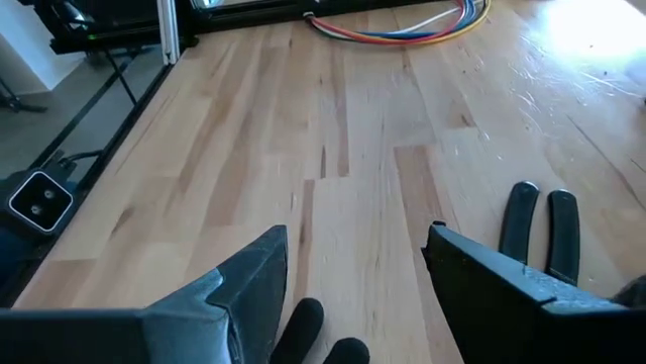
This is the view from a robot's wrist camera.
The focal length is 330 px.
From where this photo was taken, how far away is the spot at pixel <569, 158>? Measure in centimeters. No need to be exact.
29 centimeters
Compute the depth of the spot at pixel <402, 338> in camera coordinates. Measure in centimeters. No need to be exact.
20 centimeters
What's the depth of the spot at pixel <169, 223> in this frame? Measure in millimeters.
294 millimeters
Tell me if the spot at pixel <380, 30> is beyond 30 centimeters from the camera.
yes
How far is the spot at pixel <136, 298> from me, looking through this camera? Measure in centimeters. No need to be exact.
25 centimeters
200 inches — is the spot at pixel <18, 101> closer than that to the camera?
yes
